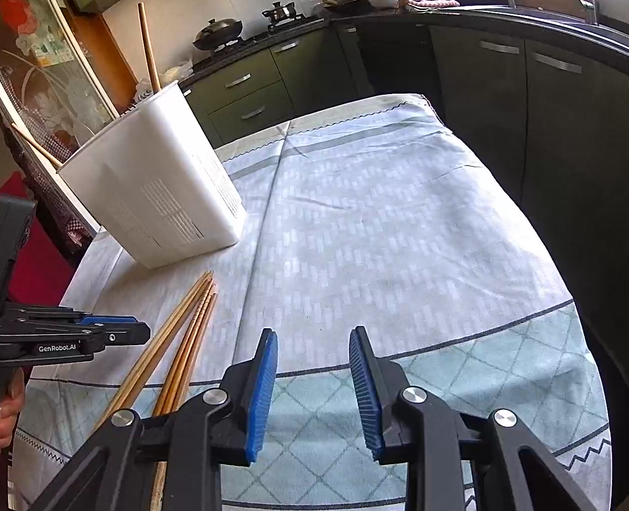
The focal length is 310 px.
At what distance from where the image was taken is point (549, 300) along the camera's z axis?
0.150 metres

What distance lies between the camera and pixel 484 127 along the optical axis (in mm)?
796

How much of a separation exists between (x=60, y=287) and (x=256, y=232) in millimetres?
1227

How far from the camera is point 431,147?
0.291 m

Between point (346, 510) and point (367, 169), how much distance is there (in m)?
0.289

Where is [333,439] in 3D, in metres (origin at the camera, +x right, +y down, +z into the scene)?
(0.011, 0.099, 0.145)

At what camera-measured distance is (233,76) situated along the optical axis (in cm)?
145.8

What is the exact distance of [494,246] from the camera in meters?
0.191

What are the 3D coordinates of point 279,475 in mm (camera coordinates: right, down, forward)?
(-19, 122, 138)

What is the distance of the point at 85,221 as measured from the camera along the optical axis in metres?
0.827

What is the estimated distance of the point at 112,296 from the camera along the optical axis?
31.6cm

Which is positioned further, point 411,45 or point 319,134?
point 411,45

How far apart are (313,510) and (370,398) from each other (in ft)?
0.324

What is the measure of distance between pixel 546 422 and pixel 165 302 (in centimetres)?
31.4

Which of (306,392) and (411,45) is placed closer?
(306,392)

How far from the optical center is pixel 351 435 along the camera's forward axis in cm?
14.4

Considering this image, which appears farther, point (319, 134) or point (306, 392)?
point (319, 134)

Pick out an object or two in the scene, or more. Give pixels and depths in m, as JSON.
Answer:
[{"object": "table", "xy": [412, 215], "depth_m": 0.239}, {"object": "holder", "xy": [163, 186], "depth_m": 0.233}]
